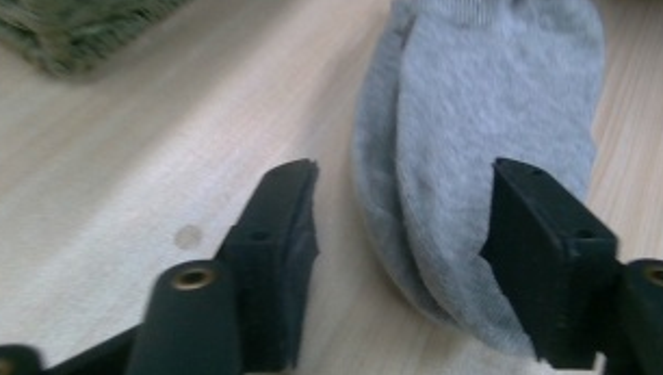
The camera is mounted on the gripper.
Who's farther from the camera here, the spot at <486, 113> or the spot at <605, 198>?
The spot at <605, 198>
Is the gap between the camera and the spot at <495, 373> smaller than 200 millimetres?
Yes
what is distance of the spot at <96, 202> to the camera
115 millimetres
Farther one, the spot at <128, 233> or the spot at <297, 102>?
The spot at <297, 102>
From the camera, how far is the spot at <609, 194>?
162 millimetres
